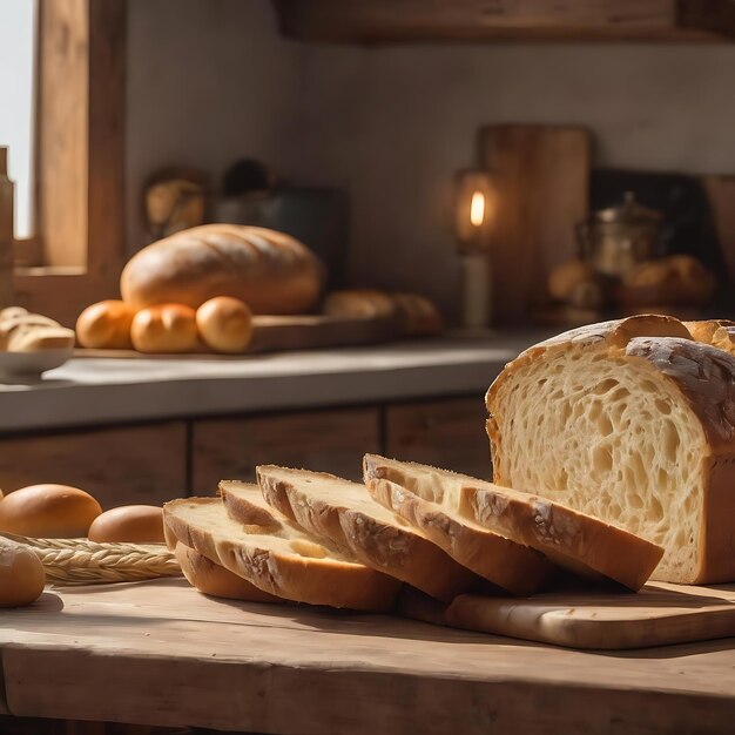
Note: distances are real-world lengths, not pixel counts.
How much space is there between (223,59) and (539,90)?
35.6 inches

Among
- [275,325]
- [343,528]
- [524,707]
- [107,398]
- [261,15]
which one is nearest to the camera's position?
[524,707]

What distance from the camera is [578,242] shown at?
20.5 ft

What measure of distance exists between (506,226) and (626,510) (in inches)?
165

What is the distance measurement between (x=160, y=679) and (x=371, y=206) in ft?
16.0

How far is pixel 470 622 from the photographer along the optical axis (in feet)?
6.16

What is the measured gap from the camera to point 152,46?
5626mm

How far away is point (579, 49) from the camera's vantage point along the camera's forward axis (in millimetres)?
6232

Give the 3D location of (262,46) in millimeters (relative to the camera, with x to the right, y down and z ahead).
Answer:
(-285, -871, 6190)

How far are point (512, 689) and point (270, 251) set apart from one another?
354 cm

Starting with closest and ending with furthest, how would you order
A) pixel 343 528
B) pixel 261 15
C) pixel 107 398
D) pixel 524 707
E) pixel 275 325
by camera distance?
pixel 524 707
pixel 343 528
pixel 107 398
pixel 275 325
pixel 261 15

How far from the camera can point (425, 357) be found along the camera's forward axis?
4.93m

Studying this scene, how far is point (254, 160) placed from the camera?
6.12m

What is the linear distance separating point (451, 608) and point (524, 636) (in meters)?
0.08

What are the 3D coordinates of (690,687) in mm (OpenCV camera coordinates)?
(227, 225, 1604)

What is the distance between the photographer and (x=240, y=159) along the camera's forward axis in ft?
20.1

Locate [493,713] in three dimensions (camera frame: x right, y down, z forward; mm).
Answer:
(91, 249, 1642)

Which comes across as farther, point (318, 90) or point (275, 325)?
point (318, 90)

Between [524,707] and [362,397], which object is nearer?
[524,707]

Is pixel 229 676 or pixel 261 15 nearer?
pixel 229 676

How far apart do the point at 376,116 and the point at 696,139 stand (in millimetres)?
939

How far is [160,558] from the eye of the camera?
2198 mm

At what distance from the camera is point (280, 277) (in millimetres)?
5113
